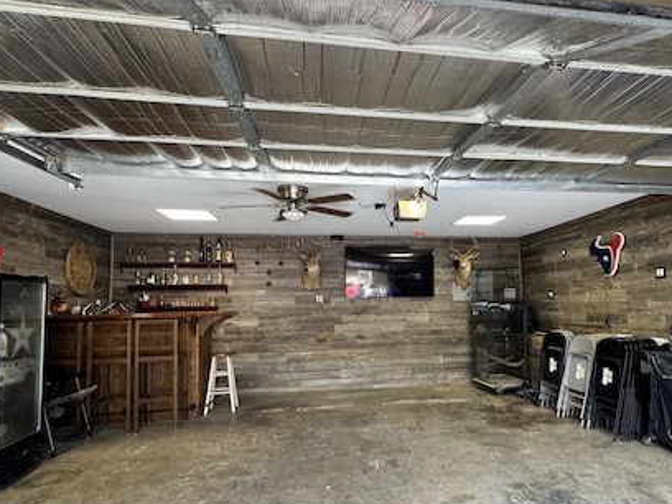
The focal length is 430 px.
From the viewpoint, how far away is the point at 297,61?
2028 mm

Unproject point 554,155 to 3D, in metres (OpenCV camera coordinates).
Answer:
(1.59, -0.69, 2.97)

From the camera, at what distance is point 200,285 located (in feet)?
22.8

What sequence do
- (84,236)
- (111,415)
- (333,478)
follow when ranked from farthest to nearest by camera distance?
(84,236), (111,415), (333,478)

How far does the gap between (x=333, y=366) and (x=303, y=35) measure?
231 inches

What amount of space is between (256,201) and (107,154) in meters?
1.66

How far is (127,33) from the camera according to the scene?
6.21ft

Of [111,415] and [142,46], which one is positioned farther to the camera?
[111,415]

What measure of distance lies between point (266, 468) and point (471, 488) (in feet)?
5.73

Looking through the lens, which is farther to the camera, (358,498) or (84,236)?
(84,236)

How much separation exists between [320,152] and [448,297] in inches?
188

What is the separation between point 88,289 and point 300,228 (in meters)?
2.93

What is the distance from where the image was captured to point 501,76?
203 centimetres

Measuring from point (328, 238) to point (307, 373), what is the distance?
2.21m

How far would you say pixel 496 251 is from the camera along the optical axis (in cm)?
731

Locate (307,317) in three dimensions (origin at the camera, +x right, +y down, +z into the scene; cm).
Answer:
(-41, 108, 703)

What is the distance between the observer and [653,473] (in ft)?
10.2

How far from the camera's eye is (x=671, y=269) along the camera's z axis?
4.14 m

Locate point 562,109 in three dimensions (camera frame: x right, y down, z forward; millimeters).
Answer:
(1298, -804, 2344)

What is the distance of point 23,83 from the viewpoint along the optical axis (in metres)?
2.33

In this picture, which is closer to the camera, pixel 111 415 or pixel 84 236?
pixel 111 415

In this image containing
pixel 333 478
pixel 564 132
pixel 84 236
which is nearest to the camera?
pixel 564 132

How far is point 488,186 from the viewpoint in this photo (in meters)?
3.71
